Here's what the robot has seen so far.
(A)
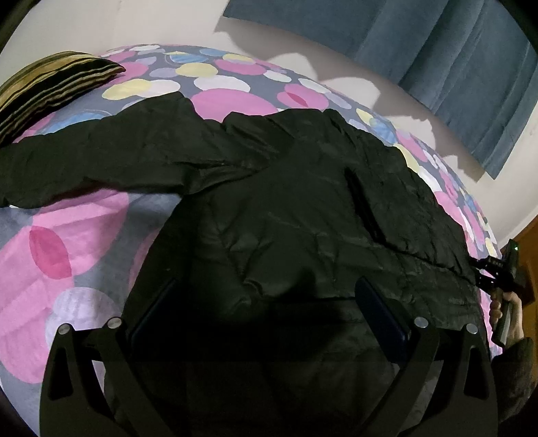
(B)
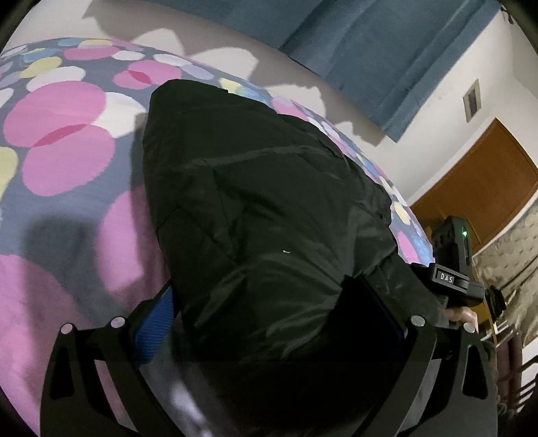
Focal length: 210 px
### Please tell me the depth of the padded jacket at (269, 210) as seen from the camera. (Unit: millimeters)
Approximately 109 millimetres.

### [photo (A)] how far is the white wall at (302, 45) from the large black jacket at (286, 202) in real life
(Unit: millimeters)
My estimate is 718 millimetres.

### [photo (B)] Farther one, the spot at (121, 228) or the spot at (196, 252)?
That would be the spot at (121, 228).

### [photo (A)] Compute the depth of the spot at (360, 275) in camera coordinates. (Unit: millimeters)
Roughly 170 millimetres.

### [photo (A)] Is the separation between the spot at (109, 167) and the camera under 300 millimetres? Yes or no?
Yes

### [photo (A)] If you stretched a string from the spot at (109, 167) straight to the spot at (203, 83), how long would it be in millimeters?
Looks like 310 millimetres.

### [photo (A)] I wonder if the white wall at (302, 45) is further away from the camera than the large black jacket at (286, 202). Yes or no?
Yes

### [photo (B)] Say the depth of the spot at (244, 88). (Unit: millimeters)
About 468 millimetres.

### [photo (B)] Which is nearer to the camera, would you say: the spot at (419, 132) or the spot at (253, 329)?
I'd say the spot at (253, 329).

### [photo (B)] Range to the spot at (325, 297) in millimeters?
About 94 millimetres.

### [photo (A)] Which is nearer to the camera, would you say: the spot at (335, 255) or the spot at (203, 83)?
Pretty sure it's the spot at (335, 255).

